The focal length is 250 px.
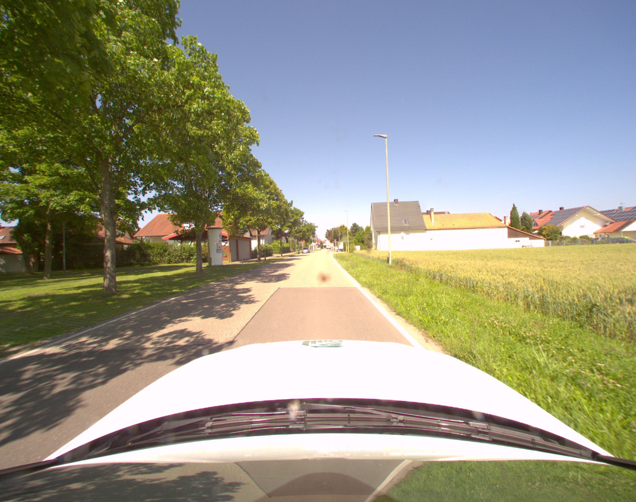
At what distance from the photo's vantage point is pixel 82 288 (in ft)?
34.2

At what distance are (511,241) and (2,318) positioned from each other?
5839cm

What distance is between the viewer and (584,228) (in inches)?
2331

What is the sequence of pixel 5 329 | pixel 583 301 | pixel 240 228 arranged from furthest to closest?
pixel 240 228, pixel 5 329, pixel 583 301

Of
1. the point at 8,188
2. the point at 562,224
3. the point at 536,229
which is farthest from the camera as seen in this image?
the point at 536,229

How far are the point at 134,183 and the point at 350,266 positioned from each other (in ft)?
39.7

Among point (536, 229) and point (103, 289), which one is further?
point (536, 229)

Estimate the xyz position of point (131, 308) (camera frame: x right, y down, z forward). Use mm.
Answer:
(-5217, 1577, 7154)

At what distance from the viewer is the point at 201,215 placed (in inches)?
493

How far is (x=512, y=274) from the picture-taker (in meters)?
6.98

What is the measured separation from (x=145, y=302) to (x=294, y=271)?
840 cm

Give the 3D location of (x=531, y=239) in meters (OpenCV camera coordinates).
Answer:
(38.80, -2.02, 45.61)

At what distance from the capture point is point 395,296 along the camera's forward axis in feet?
21.5

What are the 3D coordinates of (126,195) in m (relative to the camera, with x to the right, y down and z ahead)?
(-8.09, -2.34, 10.66)

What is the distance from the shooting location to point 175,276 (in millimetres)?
14793

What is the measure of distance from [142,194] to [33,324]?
7202mm

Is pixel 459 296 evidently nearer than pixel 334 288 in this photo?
Yes

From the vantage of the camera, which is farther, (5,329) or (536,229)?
(536,229)

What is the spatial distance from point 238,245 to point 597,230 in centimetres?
8066

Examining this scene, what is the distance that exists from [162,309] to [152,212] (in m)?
4.73

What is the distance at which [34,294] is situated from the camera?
8.69 m

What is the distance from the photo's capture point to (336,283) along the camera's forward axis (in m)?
10.2

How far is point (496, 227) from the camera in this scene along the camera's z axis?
4599cm
